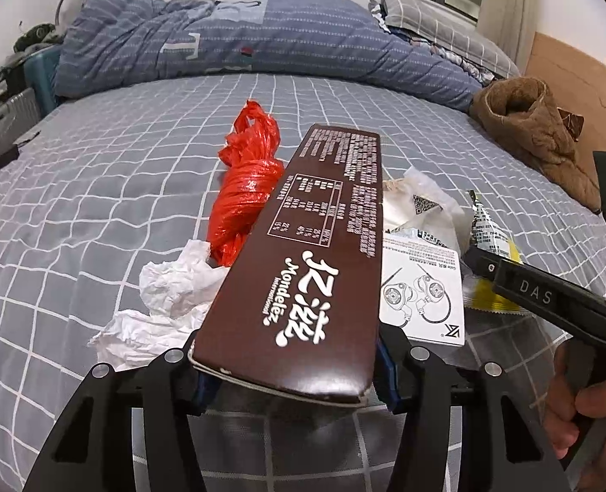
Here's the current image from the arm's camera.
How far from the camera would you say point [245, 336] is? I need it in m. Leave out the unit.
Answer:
0.060
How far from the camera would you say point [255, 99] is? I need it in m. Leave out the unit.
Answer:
0.469
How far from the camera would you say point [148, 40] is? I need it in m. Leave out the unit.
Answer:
0.502
